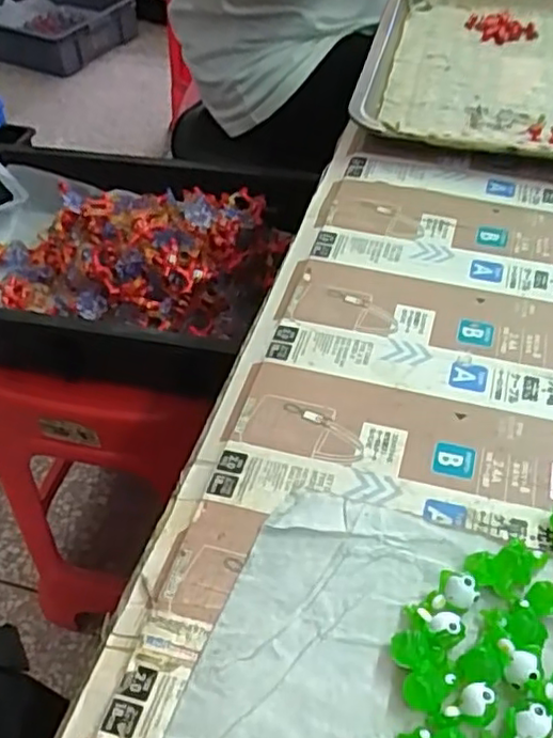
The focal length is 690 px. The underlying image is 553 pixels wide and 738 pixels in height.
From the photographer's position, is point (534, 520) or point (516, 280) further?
point (516, 280)

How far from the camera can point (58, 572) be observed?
0.953 meters

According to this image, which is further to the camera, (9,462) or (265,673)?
(9,462)

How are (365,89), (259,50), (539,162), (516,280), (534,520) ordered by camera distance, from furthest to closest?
(259,50) → (365,89) → (539,162) → (516,280) → (534,520)

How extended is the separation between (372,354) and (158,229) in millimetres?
456

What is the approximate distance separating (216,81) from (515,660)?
973 millimetres

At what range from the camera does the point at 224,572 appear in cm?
29.5

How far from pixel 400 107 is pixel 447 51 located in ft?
0.389

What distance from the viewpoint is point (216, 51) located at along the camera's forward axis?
1031 mm

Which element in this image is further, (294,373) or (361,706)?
(294,373)

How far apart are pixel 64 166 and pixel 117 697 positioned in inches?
32.02

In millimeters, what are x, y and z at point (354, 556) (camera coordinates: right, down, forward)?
(35, 84, 298)

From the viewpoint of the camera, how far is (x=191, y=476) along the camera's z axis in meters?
0.342

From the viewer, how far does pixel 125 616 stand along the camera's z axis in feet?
0.945

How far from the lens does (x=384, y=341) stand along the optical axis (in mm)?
396

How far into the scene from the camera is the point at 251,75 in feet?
3.383

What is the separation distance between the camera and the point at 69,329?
68.6cm

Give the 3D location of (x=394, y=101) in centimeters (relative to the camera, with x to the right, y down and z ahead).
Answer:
(9.6, -21.3, 58.3)

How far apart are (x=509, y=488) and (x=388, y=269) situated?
0.568ft

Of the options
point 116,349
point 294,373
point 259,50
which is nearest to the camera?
point 294,373

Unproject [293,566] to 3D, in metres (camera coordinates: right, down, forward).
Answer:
(0.007, 0.087, 0.296)

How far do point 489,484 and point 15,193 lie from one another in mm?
806

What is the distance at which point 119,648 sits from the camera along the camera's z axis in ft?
0.911
